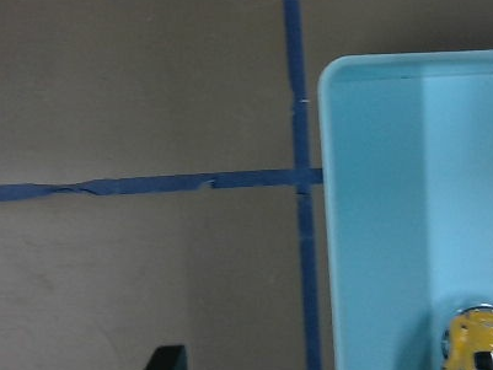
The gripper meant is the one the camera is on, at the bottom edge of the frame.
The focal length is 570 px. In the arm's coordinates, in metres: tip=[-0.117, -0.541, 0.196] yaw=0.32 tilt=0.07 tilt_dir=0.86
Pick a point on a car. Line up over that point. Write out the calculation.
Car: pixel (482, 346)
Where the gripper would land: (315, 225)
Gap right in the image: about 0.098 m
Gap up in the image: about -0.072 m
Image right, in the arm's axes = (cos(yaw), sin(yaw)) = (cos(0.32), sin(0.32)) = (0.949, 0.315)
Image up, in the arm's axes = (-sin(yaw), cos(yaw)) = (-0.315, 0.949)
Move = gap right * image right + gap up * image up = 0.098 * (0.949, 0.315) + (-0.072) * (-0.315, 0.949) = (0.116, -0.037) m
Goal = tip + move = (-0.117, -0.541) + (0.116, -0.037) = (-0.001, -0.578) m
Length of the move = sqrt(0.116^2 + (-0.037)^2) = 0.122 m
Lined up already (within 0.02 m)? 0.122 >= 0.02, so no
